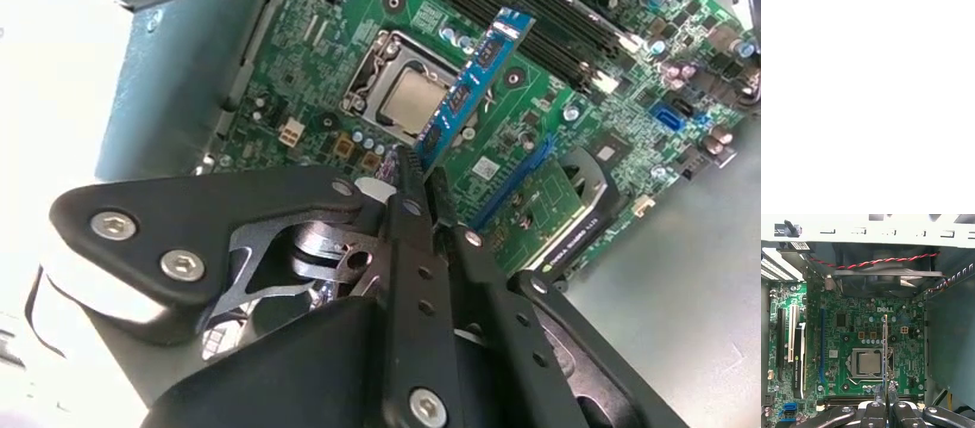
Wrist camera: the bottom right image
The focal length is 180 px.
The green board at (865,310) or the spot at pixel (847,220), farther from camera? green board at (865,310)
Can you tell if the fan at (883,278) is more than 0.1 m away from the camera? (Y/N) Y.
